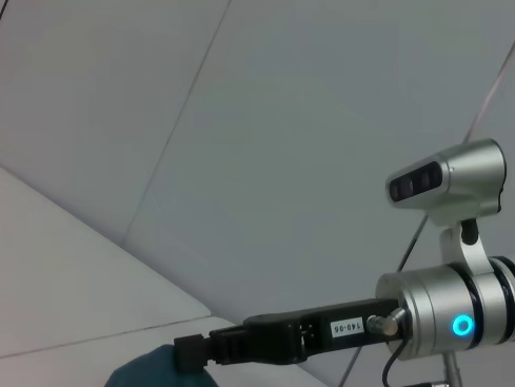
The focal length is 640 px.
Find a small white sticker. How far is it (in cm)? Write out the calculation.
Location: (343, 327)
Opposite edges: (331, 330), (362, 324)
Size in pixels = sqrt((362 - 331)^2 + (330 - 324)^2) = 32 px
Actual size ≈ 2.3 cm
Depth = focal length * actual size / size in pixels = 640 * 2.3 / 32 = 46.0 cm
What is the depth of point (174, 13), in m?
0.96
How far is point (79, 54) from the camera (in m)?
1.03
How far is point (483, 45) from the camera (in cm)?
76.1
